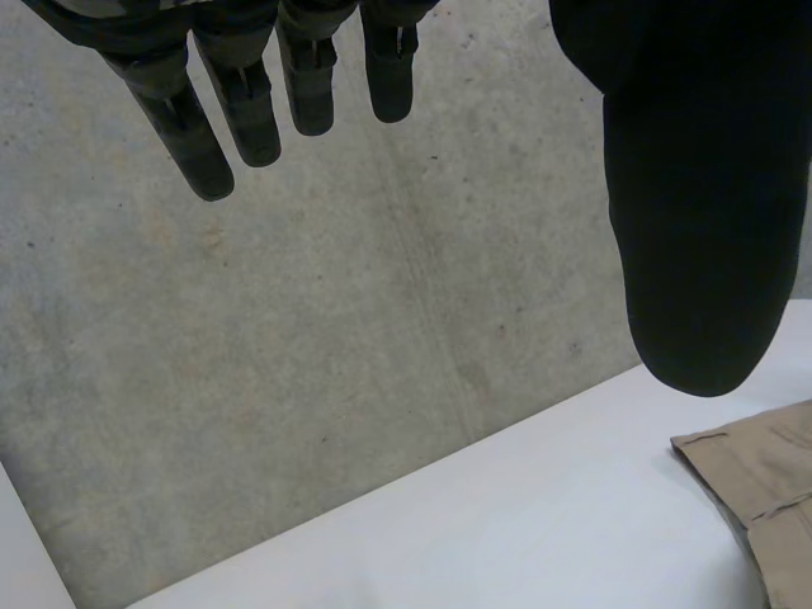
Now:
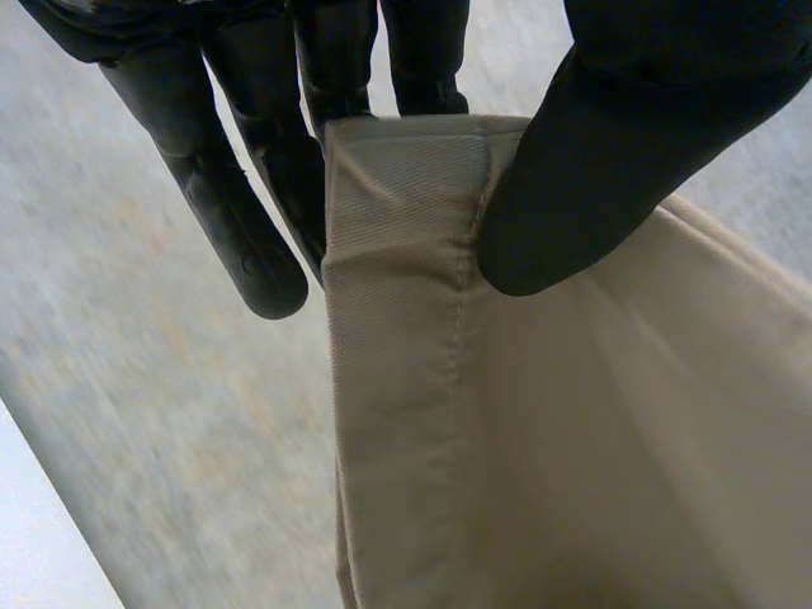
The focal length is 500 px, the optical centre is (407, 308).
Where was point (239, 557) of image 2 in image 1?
[111, 375]
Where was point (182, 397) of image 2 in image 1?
[72, 189]
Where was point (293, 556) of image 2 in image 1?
[171, 386]
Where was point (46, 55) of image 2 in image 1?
out of view
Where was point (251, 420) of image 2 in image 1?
[151, 235]
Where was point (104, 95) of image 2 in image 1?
out of view
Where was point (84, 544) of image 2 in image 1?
out of view
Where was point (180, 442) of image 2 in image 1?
[63, 238]
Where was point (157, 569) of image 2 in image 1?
[15, 367]
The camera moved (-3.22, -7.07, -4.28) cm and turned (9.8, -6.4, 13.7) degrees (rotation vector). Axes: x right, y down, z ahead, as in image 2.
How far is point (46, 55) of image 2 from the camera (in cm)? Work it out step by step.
In image 1: out of view, so can't triangulate
Depth by eye ≈ 70.9 cm
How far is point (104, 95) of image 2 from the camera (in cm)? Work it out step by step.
In image 1: out of view, so can't triangulate
Depth by eye ≈ 71.7 cm
